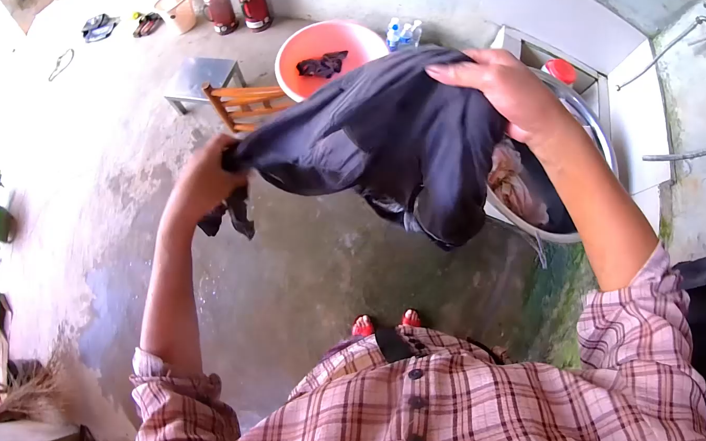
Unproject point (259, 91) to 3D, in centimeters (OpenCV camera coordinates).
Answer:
(-40.9, -53.7, 125.2)

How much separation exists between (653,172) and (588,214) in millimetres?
1059

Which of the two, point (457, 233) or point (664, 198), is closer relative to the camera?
point (457, 233)

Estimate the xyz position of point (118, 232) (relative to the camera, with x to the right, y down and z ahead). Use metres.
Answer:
(-1.334, 0.072, 1.461)

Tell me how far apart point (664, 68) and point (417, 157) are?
140.6 cm

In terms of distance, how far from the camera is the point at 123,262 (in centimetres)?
144.6

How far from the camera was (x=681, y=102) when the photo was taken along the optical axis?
0.690 meters

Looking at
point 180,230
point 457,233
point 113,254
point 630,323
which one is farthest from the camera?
point 113,254

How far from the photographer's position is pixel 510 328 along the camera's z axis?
135.1 centimetres

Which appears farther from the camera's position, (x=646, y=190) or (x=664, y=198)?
(x=646, y=190)

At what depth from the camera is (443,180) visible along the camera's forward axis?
35.1 cm

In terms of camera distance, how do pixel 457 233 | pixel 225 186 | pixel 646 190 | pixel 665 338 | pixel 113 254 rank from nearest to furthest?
pixel 665 338
pixel 225 186
pixel 457 233
pixel 646 190
pixel 113 254

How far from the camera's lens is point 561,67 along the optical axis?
117.1 centimetres

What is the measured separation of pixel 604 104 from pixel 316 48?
4.679 feet

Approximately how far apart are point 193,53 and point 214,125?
0.710 metres

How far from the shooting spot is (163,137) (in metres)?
1.568

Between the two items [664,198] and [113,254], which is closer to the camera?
[664,198]

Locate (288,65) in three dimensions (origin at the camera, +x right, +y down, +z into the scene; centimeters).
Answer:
(-25.7, -56.9, 108.9)

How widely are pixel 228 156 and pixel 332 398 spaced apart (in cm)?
30.2

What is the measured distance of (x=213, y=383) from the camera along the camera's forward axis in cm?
32.0

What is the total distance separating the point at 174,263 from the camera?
31.0 centimetres

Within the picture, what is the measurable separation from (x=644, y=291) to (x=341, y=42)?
1.243m

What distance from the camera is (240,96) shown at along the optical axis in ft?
4.183
